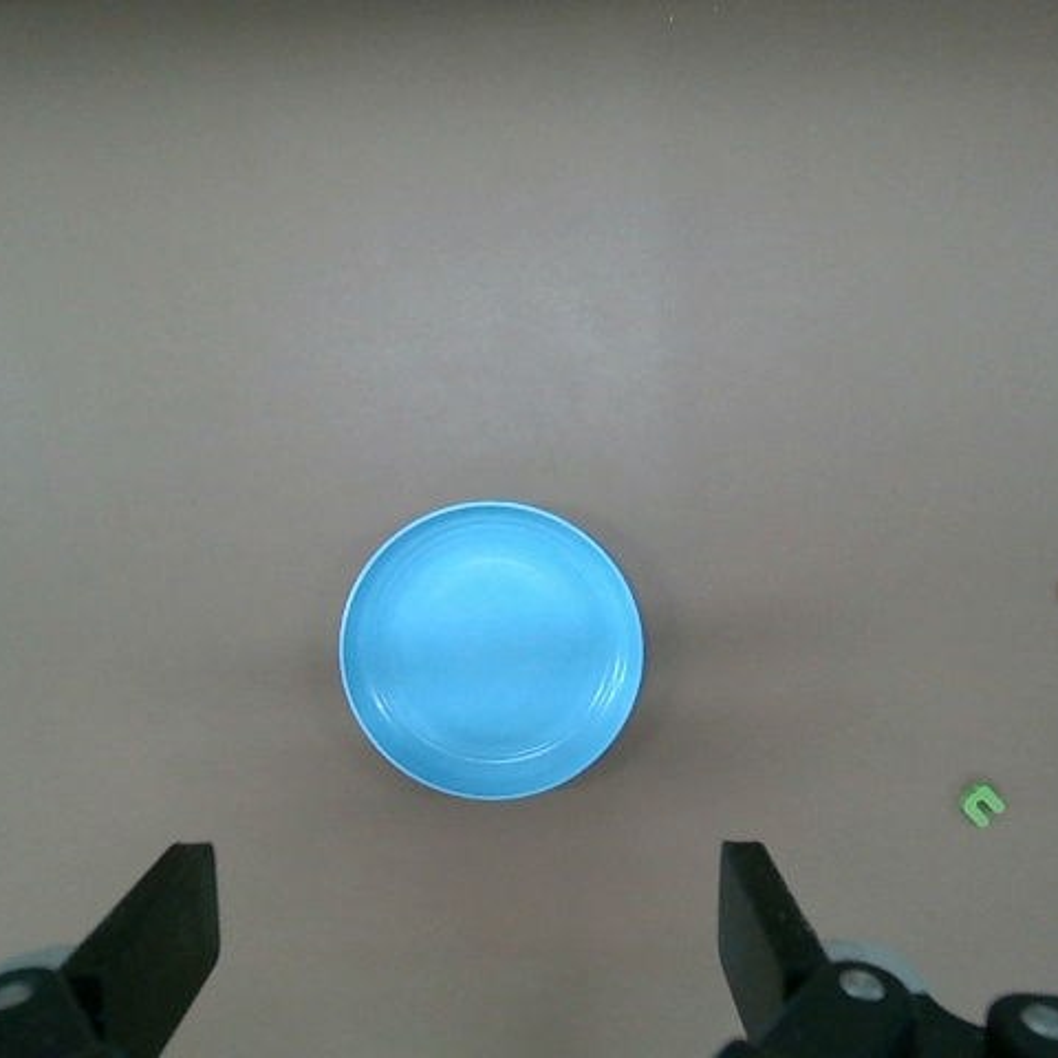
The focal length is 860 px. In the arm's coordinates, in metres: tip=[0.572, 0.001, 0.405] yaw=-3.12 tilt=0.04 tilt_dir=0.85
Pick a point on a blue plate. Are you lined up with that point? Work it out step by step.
Blue plate: at (490, 622)
Going straight down, the gripper lands at: (526, 560)
Offset right in the picture ≈ -0.025 m
Offset up in the picture ≈ -0.041 m
Picture right, in the arm's axes = (cos(yaw), sin(yaw)) = (cos(-3.12), sin(-3.12)) = (-1.000, -0.022)
Picture up, in the arm's axes = (-sin(yaw), cos(yaw)) = (0.022, -1.000)
Move = offset right × picture right + offset up × picture up = -0.025 × (-1.000, -0.022) + (-0.041) × (0.022, -1.000) = (0.024, 0.042) m
New position = tip + move = (0.572, 0.001) + (0.024, 0.042) = (0.596, 0.043) m
Distance to move = √(0.024² + 0.042²) = 0.048 m
Lined up (within 0.02 m)? 0.048 ≥ 0.02, so no
